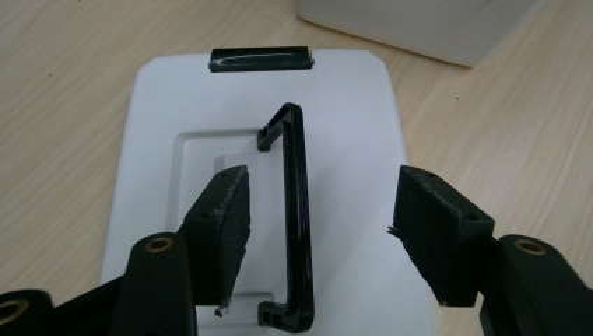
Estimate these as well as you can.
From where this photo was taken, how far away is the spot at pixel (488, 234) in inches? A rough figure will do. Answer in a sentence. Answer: The camera is 3 inches from the spot at pixel (488, 234).
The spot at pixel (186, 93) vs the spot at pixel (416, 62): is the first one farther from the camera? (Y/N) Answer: N
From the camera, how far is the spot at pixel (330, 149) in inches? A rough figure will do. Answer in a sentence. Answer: The depth is 7 inches.
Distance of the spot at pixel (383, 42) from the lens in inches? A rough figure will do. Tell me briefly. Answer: 9 inches.
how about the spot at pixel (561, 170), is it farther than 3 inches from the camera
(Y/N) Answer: Y
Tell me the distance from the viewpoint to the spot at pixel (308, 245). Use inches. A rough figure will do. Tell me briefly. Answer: Close to 5 inches.
